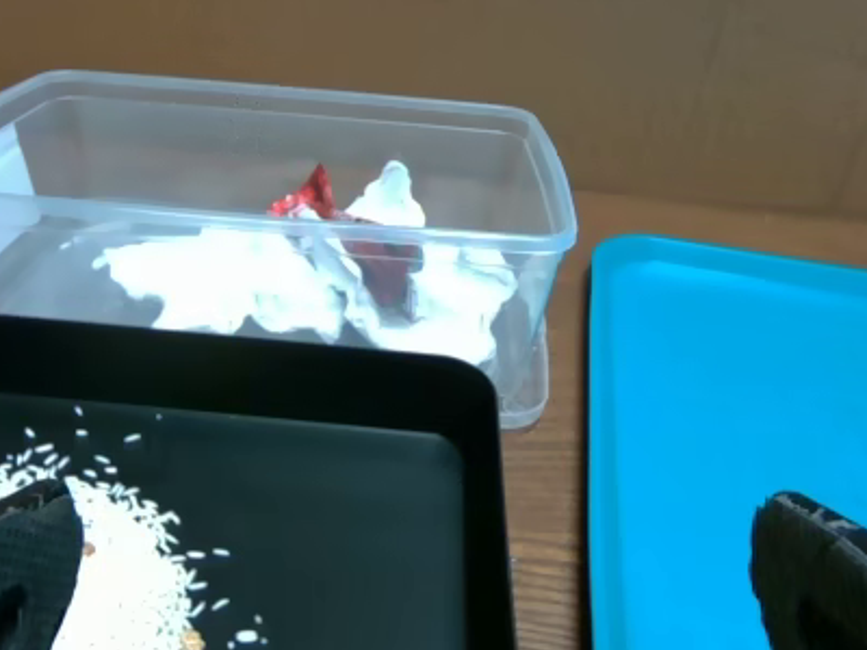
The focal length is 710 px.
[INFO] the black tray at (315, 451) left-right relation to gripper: Left.
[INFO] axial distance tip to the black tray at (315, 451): 18 centimetres.
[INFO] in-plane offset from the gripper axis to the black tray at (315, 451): 5 centimetres left, then 15 centimetres down.
